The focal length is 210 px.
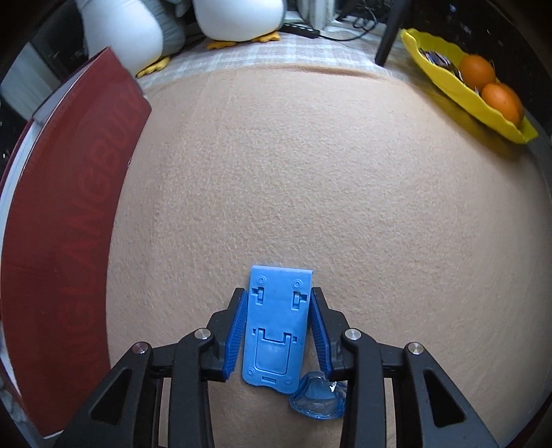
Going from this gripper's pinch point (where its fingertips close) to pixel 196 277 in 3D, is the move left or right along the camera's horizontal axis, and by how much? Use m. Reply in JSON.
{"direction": "left", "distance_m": 0.055}

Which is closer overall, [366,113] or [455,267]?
[455,267]

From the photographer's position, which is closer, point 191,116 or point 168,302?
point 168,302

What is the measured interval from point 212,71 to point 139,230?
0.20 metres

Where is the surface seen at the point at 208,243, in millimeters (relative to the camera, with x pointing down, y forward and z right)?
(3, 139, -47)

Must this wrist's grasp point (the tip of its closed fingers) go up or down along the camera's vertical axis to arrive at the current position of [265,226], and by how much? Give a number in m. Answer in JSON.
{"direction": "up", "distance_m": 0.044}

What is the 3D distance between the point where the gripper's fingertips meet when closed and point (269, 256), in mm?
27

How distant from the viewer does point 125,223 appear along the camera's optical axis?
14.7 cm

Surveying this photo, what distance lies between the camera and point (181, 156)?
0.16 metres

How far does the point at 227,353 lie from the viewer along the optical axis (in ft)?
0.23

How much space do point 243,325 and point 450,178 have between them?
0.672 ft

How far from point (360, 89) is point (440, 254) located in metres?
0.18

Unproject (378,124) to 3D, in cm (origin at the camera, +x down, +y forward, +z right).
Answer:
(-10.3, 15.5, 9.1)

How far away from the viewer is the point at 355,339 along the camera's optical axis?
7.0 centimetres

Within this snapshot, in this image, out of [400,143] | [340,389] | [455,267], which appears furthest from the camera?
[400,143]

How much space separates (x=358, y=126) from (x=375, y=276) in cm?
12.4

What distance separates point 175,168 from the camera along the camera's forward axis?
0.15 m

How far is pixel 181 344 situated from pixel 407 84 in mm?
318

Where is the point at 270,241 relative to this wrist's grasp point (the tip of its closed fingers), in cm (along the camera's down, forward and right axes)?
(-3.5, 0.8, -0.5)

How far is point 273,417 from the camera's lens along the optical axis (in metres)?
0.11

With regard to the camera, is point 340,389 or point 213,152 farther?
point 213,152

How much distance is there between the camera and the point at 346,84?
170 mm

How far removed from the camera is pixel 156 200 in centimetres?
15.0

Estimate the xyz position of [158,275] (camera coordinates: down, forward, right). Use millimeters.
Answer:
(26, 136, -85)

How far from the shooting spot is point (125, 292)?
13.4cm

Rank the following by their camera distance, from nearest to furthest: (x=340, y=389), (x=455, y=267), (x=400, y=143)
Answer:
(x=340, y=389) < (x=455, y=267) < (x=400, y=143)

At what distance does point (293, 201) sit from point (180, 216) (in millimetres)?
83
